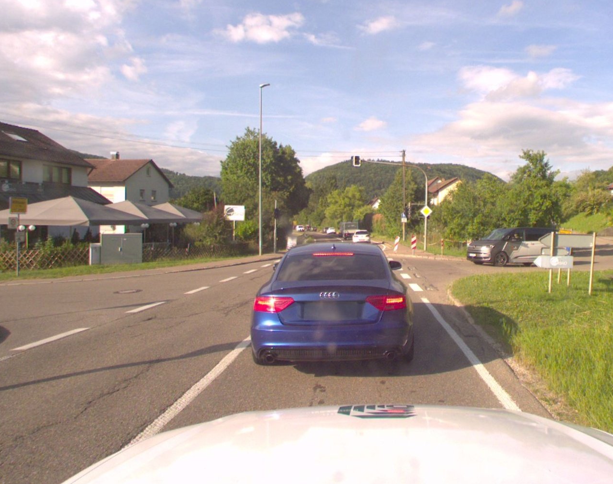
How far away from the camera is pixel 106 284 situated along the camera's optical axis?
57.7 feet

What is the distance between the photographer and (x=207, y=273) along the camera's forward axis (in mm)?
19585

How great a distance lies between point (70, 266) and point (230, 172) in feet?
160

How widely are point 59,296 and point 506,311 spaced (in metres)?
12.2

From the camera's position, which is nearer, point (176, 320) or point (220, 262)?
point (176, 320)

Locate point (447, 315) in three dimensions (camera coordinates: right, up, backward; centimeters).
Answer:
(258, -131, -819)

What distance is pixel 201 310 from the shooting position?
9821 millimetres

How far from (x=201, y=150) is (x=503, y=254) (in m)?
33.2

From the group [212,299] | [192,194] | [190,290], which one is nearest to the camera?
[212,299]

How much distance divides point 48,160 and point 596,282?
38.4 m

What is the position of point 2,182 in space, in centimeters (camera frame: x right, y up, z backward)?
(-2054, 409, -3539)

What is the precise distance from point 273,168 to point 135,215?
4003 cm

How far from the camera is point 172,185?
59.4m

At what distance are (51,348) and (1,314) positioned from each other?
542 centimetres

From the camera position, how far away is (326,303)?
15.5ft

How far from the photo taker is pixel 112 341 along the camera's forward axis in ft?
24.3

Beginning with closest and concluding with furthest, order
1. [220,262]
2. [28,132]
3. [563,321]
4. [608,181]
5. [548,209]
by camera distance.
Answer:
[563,321], [220,262], [548,209], [28,132], [608,181]

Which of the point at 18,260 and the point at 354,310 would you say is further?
the point at 18,260

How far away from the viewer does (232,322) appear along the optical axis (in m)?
8.26

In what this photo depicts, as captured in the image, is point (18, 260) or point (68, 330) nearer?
point (68, 330)

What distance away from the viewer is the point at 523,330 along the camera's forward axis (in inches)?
256

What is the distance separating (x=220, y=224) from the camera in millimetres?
30077

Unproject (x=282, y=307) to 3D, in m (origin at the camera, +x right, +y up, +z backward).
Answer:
(-0.20, -0.65, -4.83)
